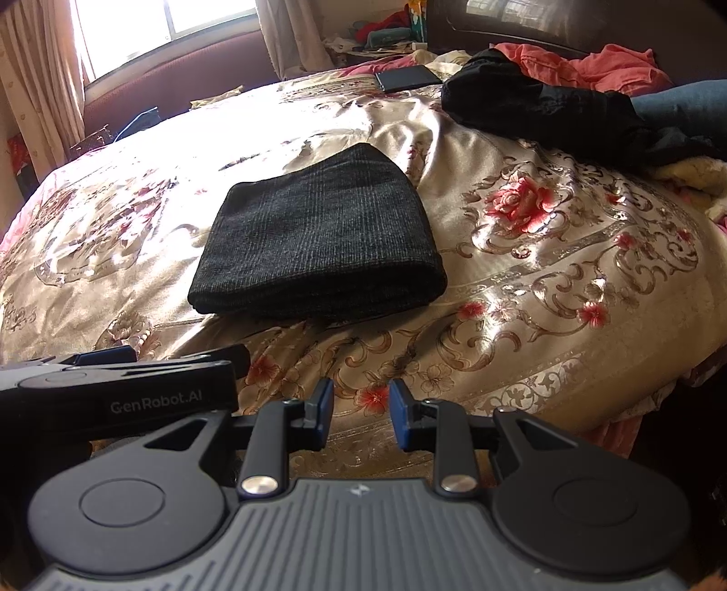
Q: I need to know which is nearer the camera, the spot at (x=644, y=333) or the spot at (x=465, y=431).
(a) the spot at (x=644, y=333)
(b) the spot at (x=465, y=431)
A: b
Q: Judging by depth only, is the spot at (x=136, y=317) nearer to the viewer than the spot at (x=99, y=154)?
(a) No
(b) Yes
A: b
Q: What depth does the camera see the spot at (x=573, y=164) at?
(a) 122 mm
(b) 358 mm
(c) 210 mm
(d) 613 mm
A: b
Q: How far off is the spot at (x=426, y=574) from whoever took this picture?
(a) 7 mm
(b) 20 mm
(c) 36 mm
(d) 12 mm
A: c
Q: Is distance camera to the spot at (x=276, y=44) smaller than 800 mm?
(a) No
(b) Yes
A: a
